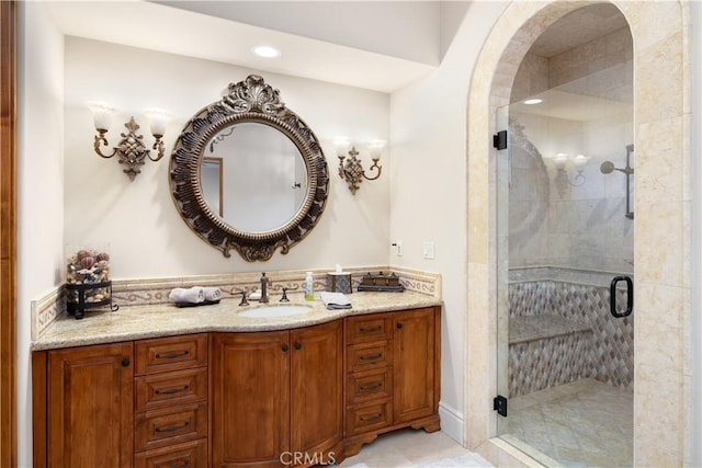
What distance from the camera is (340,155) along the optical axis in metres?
3.00

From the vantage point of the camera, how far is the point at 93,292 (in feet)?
6.96

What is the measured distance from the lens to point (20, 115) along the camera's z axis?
164 centimetres

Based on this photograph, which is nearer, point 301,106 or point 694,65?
point 694,65

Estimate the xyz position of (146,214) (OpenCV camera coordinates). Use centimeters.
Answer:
(-127, -12, 251)

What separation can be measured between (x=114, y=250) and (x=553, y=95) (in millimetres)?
2857

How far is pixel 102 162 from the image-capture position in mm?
2395

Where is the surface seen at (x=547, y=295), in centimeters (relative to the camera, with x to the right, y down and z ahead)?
(126, 39, 259)

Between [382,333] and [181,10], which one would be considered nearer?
[181,10]

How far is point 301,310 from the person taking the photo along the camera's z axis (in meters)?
2.54

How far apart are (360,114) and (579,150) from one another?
5.11 ft

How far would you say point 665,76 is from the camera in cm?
154

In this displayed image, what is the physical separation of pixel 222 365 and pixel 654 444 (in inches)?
75.0

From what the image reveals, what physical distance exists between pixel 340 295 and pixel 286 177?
0.93m

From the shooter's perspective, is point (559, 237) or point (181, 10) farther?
point (559, 237)

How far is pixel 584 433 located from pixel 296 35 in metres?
2.78

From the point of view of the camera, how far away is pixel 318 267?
303cm

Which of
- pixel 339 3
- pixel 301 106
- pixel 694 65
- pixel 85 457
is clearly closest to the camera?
pixel 694 65

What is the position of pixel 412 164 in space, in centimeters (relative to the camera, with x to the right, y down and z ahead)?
(46, -51, 300)

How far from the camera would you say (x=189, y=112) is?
260 cm

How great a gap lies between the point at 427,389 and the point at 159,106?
2.50 m

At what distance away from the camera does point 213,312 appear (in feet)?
7.58

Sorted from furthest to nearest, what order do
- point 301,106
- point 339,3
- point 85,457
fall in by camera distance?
1. point 301,106
2. point 339,3
3. point 85,457
